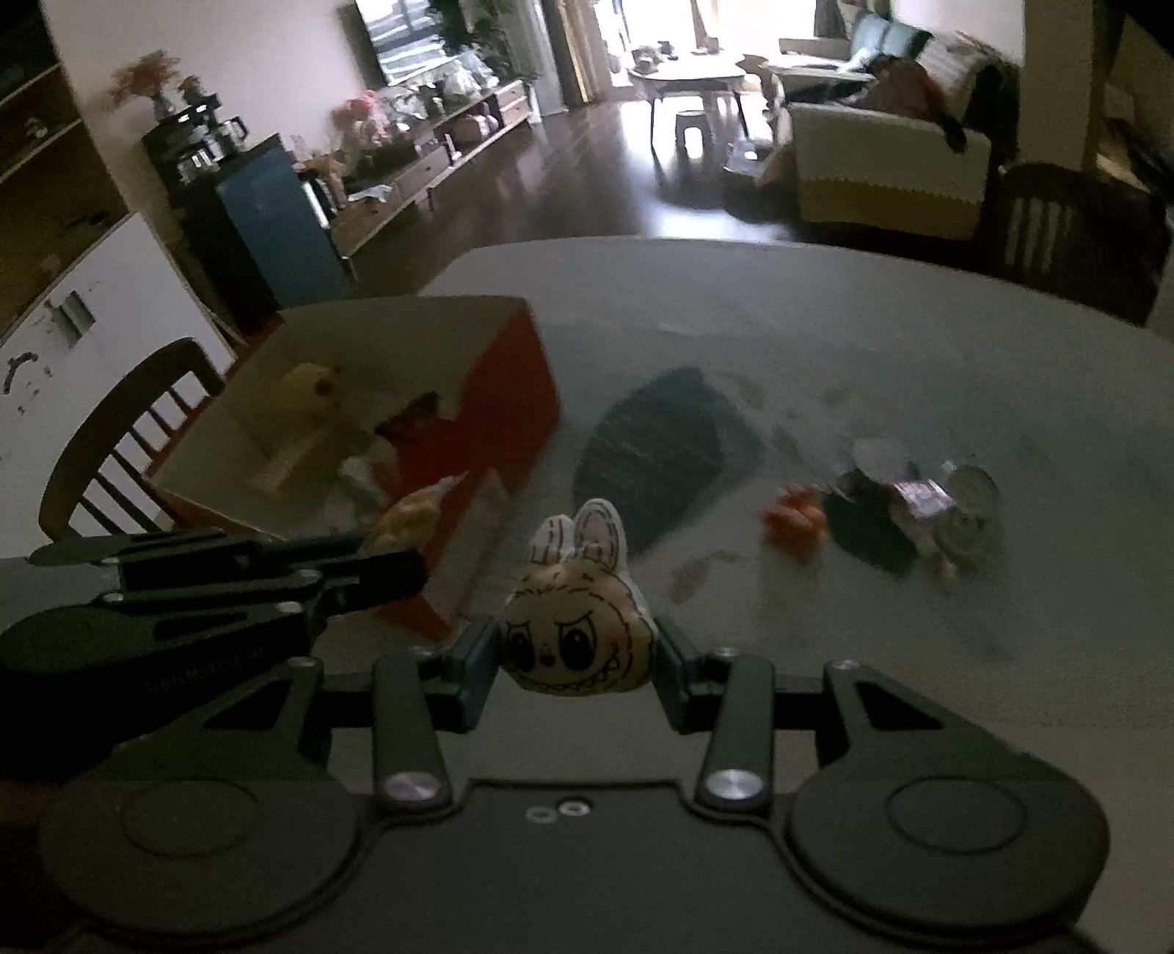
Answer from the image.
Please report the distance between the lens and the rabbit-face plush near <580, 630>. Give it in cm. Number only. 12.1
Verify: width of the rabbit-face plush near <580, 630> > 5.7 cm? no
